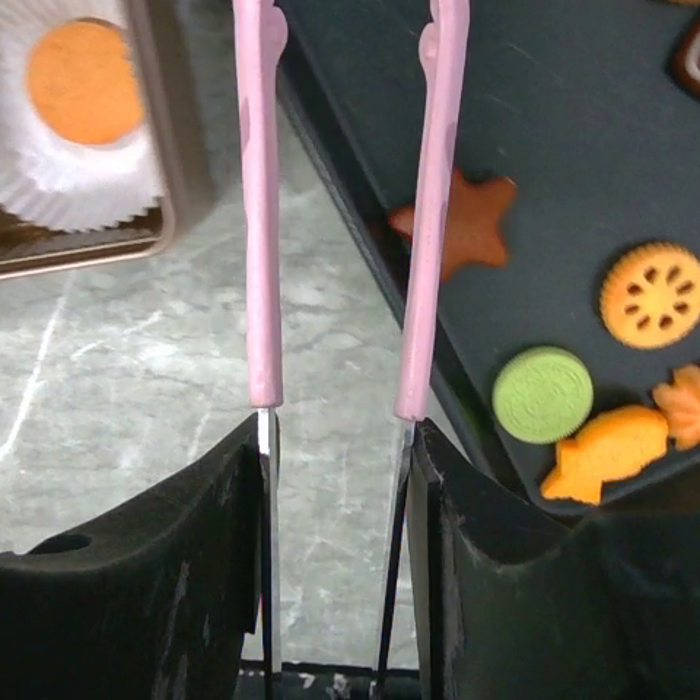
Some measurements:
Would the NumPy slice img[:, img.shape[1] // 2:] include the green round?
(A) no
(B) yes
B
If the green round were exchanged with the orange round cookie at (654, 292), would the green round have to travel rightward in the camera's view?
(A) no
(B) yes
B
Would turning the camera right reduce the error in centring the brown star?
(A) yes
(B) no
A
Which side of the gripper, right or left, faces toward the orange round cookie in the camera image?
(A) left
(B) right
B
